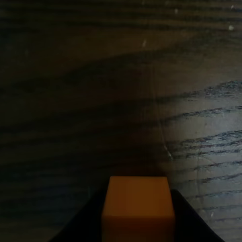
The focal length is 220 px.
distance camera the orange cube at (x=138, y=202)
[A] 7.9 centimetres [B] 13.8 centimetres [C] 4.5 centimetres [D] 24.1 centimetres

A

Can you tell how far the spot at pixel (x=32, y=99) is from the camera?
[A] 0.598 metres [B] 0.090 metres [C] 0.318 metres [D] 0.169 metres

B

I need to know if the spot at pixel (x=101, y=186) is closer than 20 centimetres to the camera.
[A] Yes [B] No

A

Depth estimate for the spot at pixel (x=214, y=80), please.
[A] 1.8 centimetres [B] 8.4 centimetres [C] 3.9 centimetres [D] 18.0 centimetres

B

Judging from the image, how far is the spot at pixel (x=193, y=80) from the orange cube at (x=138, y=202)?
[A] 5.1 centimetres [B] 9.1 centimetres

A

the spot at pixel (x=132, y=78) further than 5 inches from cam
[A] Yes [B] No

B

